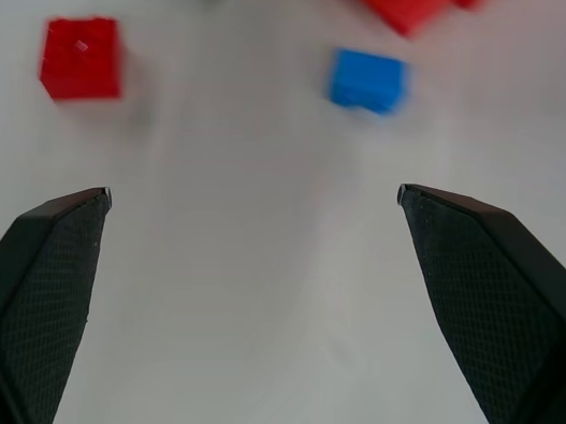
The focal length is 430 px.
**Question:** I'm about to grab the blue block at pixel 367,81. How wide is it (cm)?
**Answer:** 3.5 centimetres

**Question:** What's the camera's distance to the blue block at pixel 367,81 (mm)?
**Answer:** 202 millimetres

